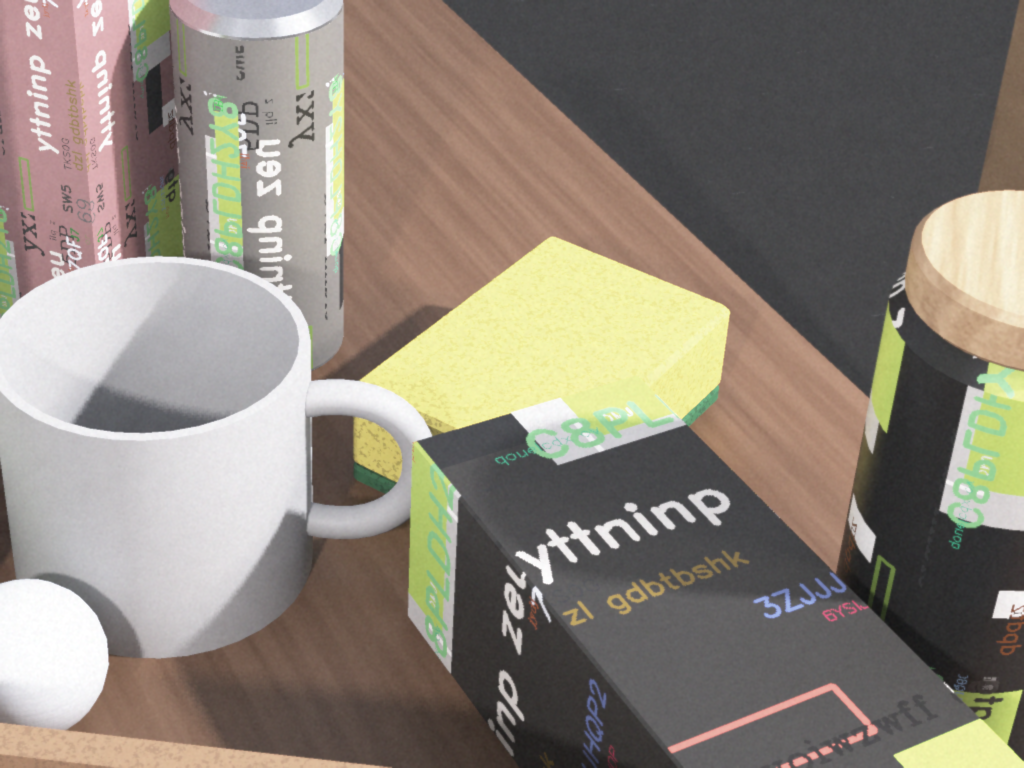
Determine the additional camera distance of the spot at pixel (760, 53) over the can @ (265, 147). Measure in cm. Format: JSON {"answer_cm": 235.9}
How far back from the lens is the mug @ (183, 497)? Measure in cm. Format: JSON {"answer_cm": 53.1}
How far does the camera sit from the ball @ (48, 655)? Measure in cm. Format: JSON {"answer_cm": 51.2}
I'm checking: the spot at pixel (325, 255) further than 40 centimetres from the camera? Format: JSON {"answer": true}
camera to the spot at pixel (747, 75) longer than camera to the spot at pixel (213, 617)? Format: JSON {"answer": true}
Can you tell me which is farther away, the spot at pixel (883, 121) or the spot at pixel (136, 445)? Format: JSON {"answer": "spot at pixel (883, 121)"}
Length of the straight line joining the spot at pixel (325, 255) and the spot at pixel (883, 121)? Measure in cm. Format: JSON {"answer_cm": 227.2}
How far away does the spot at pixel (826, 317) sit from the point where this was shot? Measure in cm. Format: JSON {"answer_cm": 241.1}
